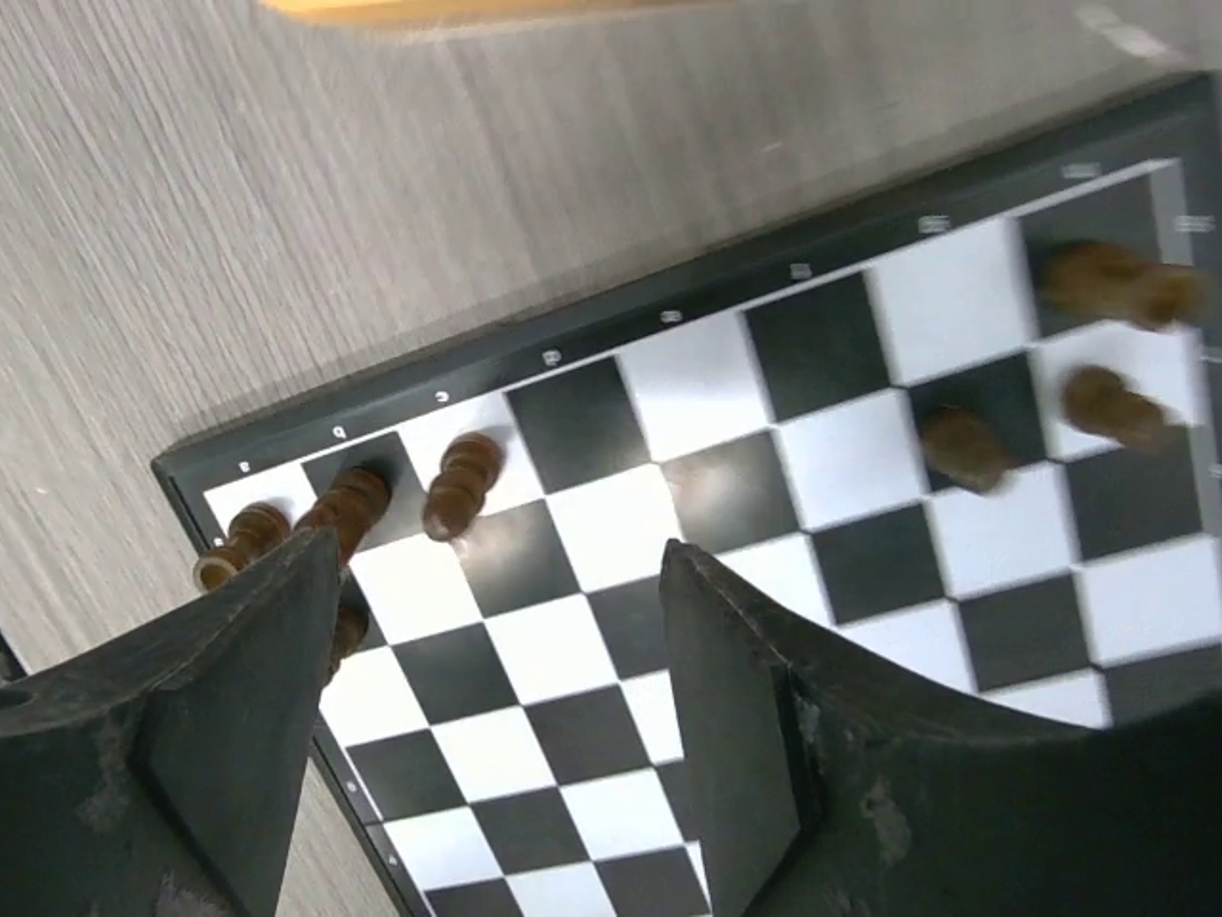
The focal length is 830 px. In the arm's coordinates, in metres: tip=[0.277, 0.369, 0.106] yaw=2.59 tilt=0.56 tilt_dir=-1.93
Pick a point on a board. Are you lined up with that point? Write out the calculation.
Board: pixel (699, 405)
Spot straight below the gripper: (534, 430)
Error right in the picture ≈ 0.043 m
Error up in the picture ≈ 0.009 m
Picture right, in the arm's axes = (cos(yaw), sin(yaw)) = (cos(2.59), sin(2.59)) = (-0.852, 0.524)
Picture up, in the arm's axes = (-sin(yaw), cos(yaw)) = (-0.524, -0.852)
Move = error right · picture right + error up · picture up = 0.043 · (-0.852, 0.524) + 0.009 · (-0.524, -0.852) = (-0.041, 0.015) m
New position = tip + move = (0.277, 0.369) + (-0.041, 0.015) = (0.236, 0.384) m
Distance to move = √((-0.041)² + 0.015²) = 0.044 m
Lined up (within 0.02 m)? 0.044 ≥ 0.02, so no
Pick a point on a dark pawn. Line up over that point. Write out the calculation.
Dark pawn: pixel (963, 453)
Spot straight below the gripper: (534, 430)
Error right in the picture ≈ 0.102 m
Error up in the picture ≈ 0.004 m
Picture right, in the arm's axes = (cos(yaw), sin(yaw)) = (cos(2.59), sin(2.59)) = (-0.852, 0.524)
Picture up, in the arm's axes = (-sin(yaw), cos(yaw)) = (-0.524, -0.852)
Move = error right · picture right + error up · picture up = 0.102 · (-0.852, 0.524) + 0.004 · (-0.524, -0.852) = (-0.089, 0.050) m
New position = tip + move = (0.277, 0.369) + (-0.089, 0.050) = (0.188, 0.419) m
Distance to move = √((-0.089)² + 0.050²) = 0.102 m
Already lined up (within 0.02 m)? 0.102 ≥ 0.02, so no
